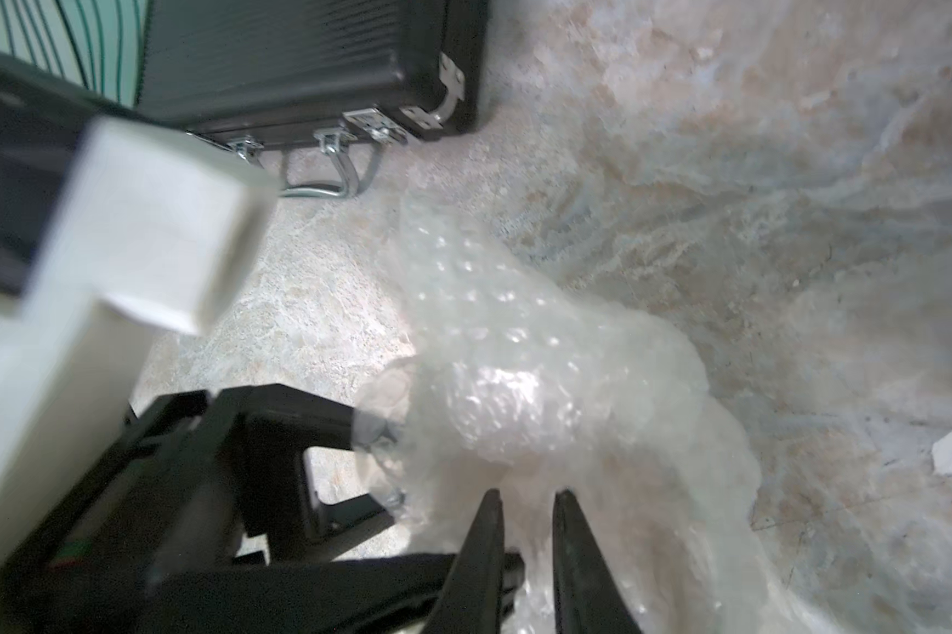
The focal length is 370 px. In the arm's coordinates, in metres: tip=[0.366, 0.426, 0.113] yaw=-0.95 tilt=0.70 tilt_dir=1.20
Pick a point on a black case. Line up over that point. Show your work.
Black case: pixel (269, 55)
Where the gripper would land: (609, 428)
Error right in the picture ~ -0.191 m
Error up in the picture ~ 0.204 m
Picture right, in the arm's axes = (cos(yaw), sin(yaw)) = (cos(-0.95), sin(-0.95)) = (0.582, -0.813)
Picture up, in the arm's axes = (-sin(yaw), cos(yaw)) = (0.813, 0.582)
Move = error right * picture right + error up * picture up = -0.191 * (0.582, -0.813) + 0.204 * (0.813, 0.582) = (0.055, 0.274) m
Goal = tip + move = (0.366, 0.426) + (0.055, 0.274) = (0.421, 0.700) m
Length of the move = sqrt(0.055**2 + 0.274**2) = 0.279 m
Already lined up (within 0.02 m)? 0.279 >= 0.02, so no
